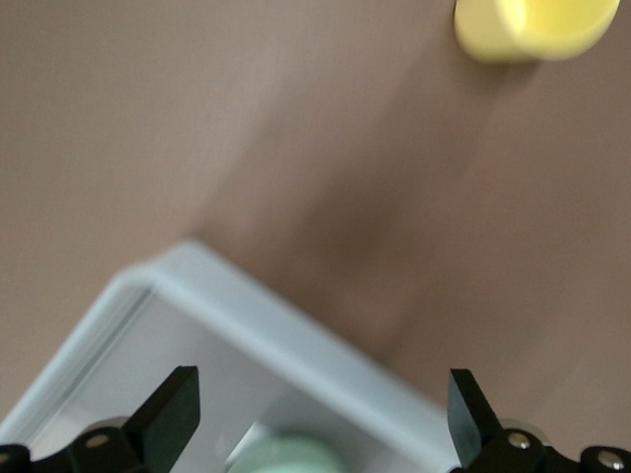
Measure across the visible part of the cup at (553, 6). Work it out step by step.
Real size ≈ 9.4 cm
Opposite edges: (456, 6), (617, 6)
Size in the image = 617 - 456 = 161 px
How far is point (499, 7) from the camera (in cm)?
23.0
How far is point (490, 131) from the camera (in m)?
0.312
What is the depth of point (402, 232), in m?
0.319
